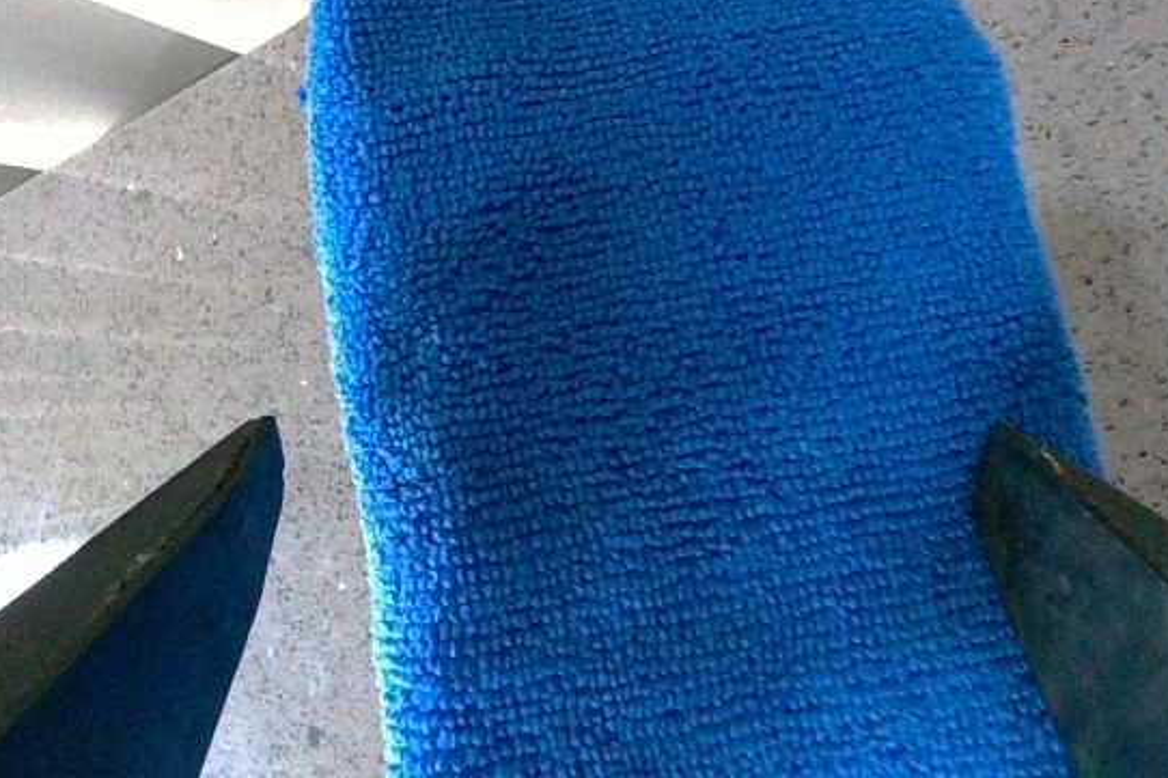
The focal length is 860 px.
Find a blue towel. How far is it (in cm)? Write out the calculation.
Position in the image: (686, 276)
Edges: (333, 349), (1053, 292)
Span in the image = √((1053 - 333)² + (349 - 292)²) = 722 px
Physical span ≈ 9.3 cm
Distance from the camera = focal length · physical span / span in the image = 860 · 9.3 / 722 = 11.1 cm
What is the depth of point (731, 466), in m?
0.102
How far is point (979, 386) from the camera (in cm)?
10.5
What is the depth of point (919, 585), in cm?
9.9
